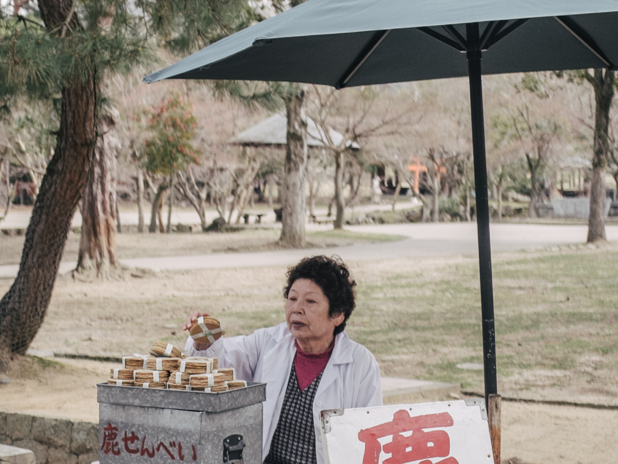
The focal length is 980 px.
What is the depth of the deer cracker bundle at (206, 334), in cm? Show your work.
Endpoints: (206, 315), (206, 349)
Real size ≈ 10.6 cm
Size in pixels = 349 - 315 = 34 px
Depth = focal length × real size / size in pixels = 980 × 10.6 / 34 = 305.5 cm
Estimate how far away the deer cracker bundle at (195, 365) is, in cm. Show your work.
Endpoints: (179, 365), (218, 366)
Real size ≈ 10.3 cm
Size in pixels = √((218 - 179)² + (366 - 365)²) = 39 px
Depth = focal length × real size / size in pixels = 980 × 10.3 / 39 = 258.8 cm
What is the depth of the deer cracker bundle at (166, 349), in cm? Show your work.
Endpoints: (149, 352), (182, 353)
Real size ≈ 9.6 cm
Size in pixels = √((182 - 149)² + (353 - 352)²) = 33 px
Depth = focal length × real size / size in pixels = 980 × 9.6 / 33 = 285.1 cm
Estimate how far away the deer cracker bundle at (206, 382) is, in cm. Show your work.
Endpoints: (189, 383), (227, 382)
Real size ≈ 9.9 cm
Size in pixels = √((227 - 189)² + (383 - 382)²) = 38 px
Depth = focal length × real size / size in pixels = 980 × 9.9 / 38 = 255.3 cm
